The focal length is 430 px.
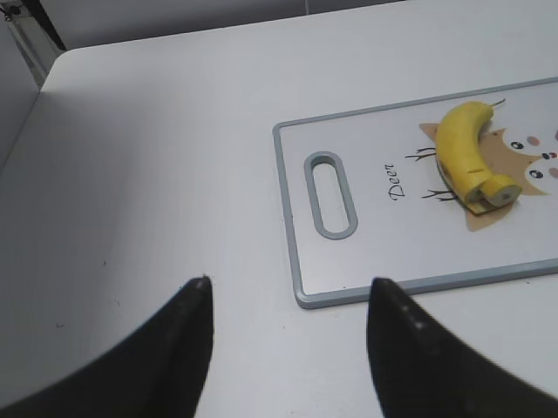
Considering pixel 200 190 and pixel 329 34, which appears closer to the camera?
pixel 200 190

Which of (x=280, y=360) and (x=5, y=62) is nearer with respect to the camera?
(x=280, y=360)

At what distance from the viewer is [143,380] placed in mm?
71

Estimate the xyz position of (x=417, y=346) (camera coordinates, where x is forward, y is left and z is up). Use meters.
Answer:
(0.083, -0.026, -0.029)

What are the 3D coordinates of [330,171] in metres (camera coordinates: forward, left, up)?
(0.439, -0.050, 0.026)

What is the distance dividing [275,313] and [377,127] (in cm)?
23.4

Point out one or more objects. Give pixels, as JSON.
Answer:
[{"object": "board", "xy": [366, 287]}]

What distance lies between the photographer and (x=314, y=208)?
40.8 centimetres

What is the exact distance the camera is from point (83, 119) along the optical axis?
0.527 metres

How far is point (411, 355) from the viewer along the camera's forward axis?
8.4 centimetres

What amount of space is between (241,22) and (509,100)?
395 millimetres

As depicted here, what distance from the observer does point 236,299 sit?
362 mm

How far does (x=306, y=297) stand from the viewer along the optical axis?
350mm

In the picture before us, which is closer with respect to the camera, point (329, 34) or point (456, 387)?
point (456, 387)

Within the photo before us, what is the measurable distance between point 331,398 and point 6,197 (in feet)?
1.272

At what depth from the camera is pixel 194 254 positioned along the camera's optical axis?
393 mm

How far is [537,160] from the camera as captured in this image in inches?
16.20

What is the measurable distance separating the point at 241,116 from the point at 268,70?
0.295 feet
